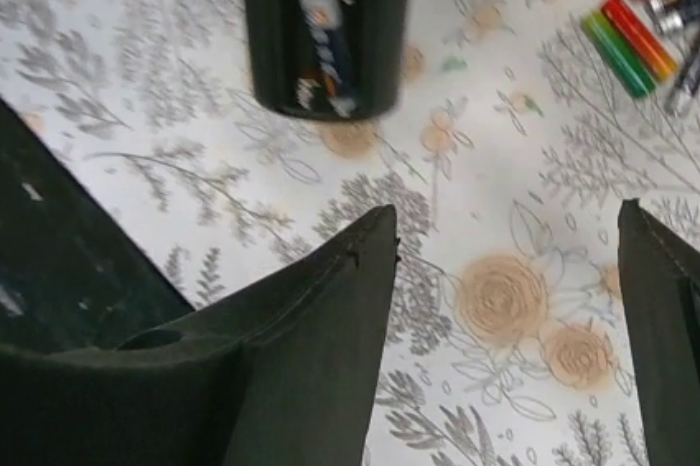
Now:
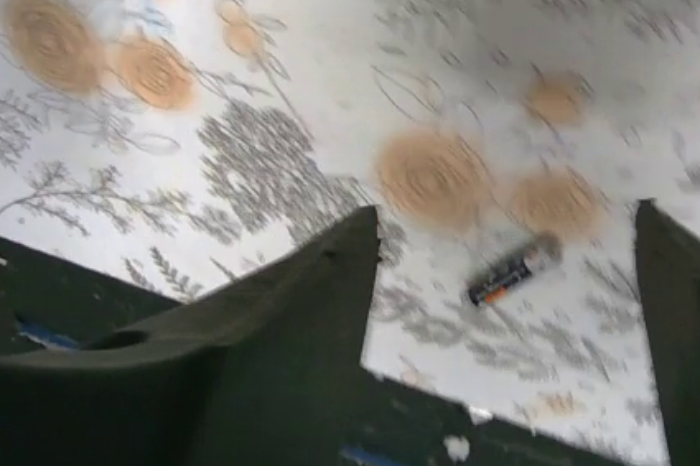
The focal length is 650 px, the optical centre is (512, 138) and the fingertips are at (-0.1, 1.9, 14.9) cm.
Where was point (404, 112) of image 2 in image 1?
[515, 240]
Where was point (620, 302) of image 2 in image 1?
[584, 461]
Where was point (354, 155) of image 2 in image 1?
[455, 253]
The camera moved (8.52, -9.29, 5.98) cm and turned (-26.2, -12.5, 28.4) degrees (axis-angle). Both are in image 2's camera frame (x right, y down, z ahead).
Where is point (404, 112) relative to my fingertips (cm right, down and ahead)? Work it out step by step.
In image 1: (515, 240)
Lens distortion: small
Without the rotation = (515, 240) rotated by (26.2, 12.5, -28.4) degrees = (634, -106)
Shift in x = 634 − 404 = 230 px
Pixels from centre = 634 − 512 = 122 px
Depth = (focal length × move right − pixels from centre × move ahead) ÷ shift = (650 × 8.52 − 122 × 5.98) ÷ 230 = (5538 − 729.56) ÷ 230 = 4808.44 ÷ 230 = 20.9 cm
Right of the camera = (x − centre x) × depth ÷ focal length = (404 − 512) × 20.9 ÷ 650 = -3.5 cm
Down from the camera = (y − centre y) × depth ÷ focal length = (112 − 138) × 20.9 ÷ 650 = -0.8 cm
From the fingertips = (right, down, depth) − fingertips = (-3.5, -0.8, 20.9) − (-0.1, 1.9, 14.9) = (-3.4, -2.7, 6.0) cm
Between the fingers? no
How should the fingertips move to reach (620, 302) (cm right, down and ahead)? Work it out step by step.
In image 1: (584, 461)
Lens distortion: small
Without the rotation = (584, 461) rotated by (26.2, 12.5, -28.4) degrees = (789, 57)
Shift in y = 57 − 302 = -245 px
Pixels from centre = 57 − 138 = -81 px
Depth = (focal length × move down − pixels from centre × move ahead) ÷ shift = (650 × (-9.29) − (-81) × 5.98) ÷ (-245) = (-6038.5 − (-484.38)) ÷ (-245) = -5554.12 ÷ (-245) = 22.7 cm
Right of the camera = (x − centre x) × depth ÷ focal length = (620 − 512) × 22.7 ÷ 650 = 3.8 cm
Down from the camera = (y − centre y) × depth ÷ focal length = (302 − 138) × 22.7 ÷ 650 = 5.7 cm
From the fingertips = (right, down, depth) − fingertips = (3.8, 5.7, 22.7) − (-0.1, 1.9, 14.9) = (3.9, 3.8, 7.8) cm
Between the fingers? no
